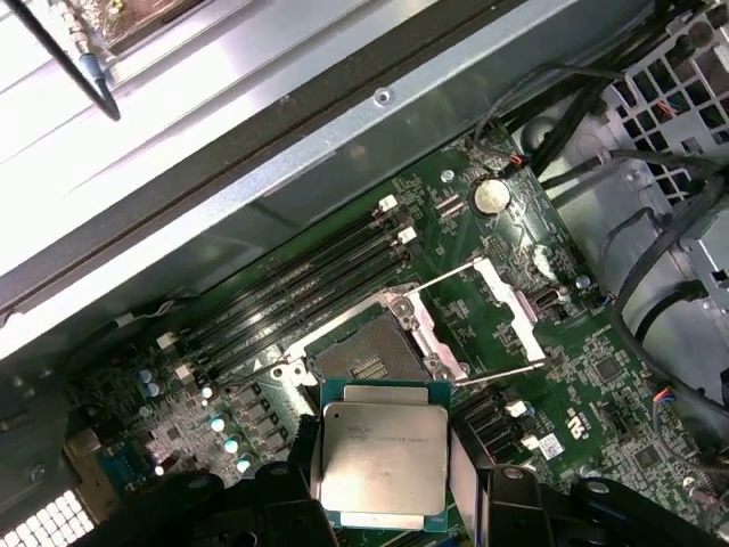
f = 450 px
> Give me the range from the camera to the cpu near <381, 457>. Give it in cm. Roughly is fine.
That's 15 centimetres.
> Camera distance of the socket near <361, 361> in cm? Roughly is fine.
I'd estimate 27 centimetres.
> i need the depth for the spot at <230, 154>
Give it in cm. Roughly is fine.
I'd say 12 centimetres.
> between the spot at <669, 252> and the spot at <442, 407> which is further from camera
The spot at <669, 252> is the more distant one.
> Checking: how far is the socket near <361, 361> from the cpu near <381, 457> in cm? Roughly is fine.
Approximately 12 centimetres.
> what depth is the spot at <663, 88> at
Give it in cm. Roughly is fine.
23 centimetres or so.
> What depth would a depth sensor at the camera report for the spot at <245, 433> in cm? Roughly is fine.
It's roughly 27 centimetres from the lens.
